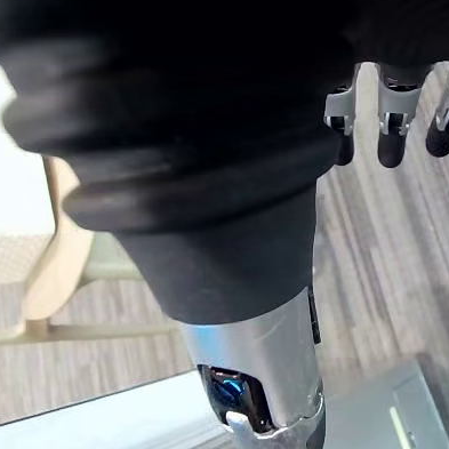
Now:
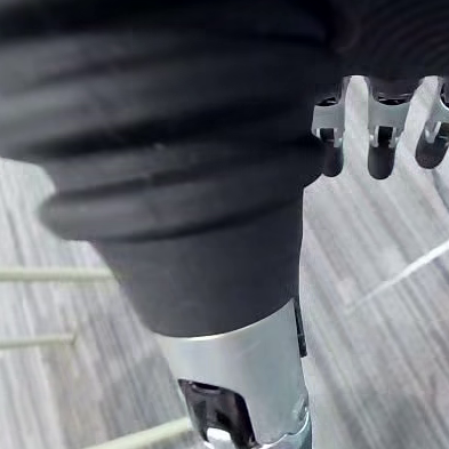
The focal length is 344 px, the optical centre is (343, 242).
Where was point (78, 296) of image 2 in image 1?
hidden
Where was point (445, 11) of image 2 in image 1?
on the gripper
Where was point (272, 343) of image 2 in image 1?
on the gripper
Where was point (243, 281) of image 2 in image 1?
on the gripper
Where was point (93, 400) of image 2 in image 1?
hidden
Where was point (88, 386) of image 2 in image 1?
hidden
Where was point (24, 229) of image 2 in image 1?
hidden
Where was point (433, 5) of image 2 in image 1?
on the gripper
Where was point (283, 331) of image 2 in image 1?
on the gripper
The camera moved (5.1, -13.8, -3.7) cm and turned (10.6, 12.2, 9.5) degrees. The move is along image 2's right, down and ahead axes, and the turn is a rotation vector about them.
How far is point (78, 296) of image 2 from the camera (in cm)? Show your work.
Same point in image 1: hidden, so can't triangulate
Depth: about 94.9 cm
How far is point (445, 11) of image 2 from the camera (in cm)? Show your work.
Same point in image 1: it moves with the camera, so can't triangulate
Depth: about 6.6 cm
